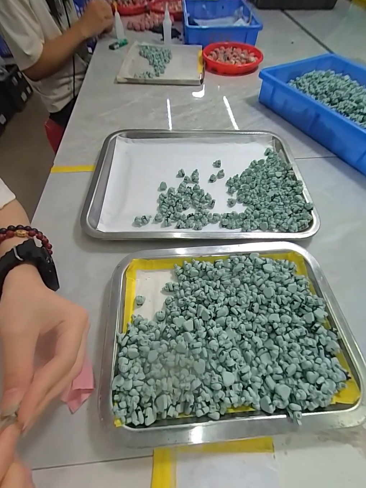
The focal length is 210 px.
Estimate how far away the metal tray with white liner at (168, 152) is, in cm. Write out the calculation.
Edge pixels: (80, 217), (319, 218)
Physical size ≈ 42.3 cm
Size in the image = √((319 − 80)² + (218 − 217)²) = 239 px
Depth = focal length × physical size / size in the image = 210 × 42.3 / 239 = 37.2 cm
